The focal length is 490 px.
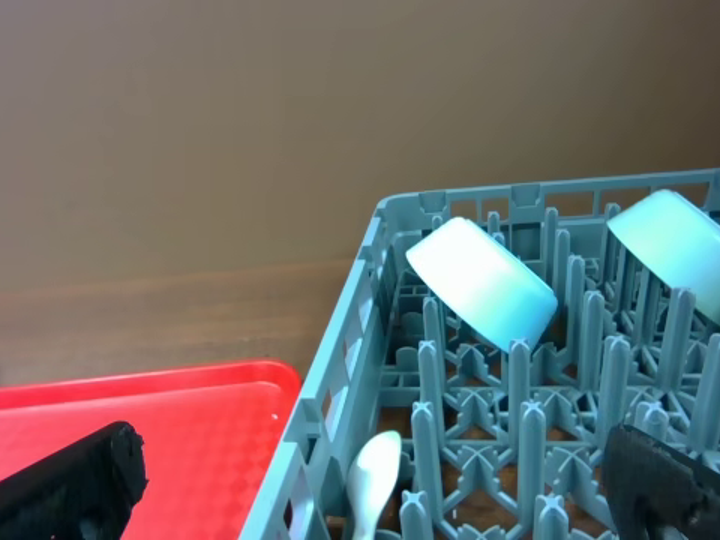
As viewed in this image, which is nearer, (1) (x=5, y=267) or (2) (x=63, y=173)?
(2) (x=63, y=173)

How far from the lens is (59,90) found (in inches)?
23.13

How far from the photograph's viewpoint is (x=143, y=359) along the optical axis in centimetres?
49.5

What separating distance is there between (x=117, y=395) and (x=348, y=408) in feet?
0.840

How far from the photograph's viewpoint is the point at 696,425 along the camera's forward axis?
275 mm

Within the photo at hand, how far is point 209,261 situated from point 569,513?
1.746 feet

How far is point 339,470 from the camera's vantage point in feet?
0.860

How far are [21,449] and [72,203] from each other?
14.22 inches

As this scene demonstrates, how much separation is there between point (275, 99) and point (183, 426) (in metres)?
0.372

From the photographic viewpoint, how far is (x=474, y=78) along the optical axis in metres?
0.537

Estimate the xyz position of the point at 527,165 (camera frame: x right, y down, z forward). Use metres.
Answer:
(0.199, -0.124, 0.572)

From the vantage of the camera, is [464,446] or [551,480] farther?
[464,446]

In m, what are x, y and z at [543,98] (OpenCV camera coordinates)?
(0.206, -0.193, 0.538)

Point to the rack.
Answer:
(392, 300)

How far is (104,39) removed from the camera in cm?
55.8

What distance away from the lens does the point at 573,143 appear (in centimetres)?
55.5

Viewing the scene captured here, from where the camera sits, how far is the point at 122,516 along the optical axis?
0.294ft

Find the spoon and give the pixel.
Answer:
(375,473)

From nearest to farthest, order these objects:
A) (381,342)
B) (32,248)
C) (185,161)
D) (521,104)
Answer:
1. (381,342)
2. (521,104)
3. (185,161)
4. (32,248)
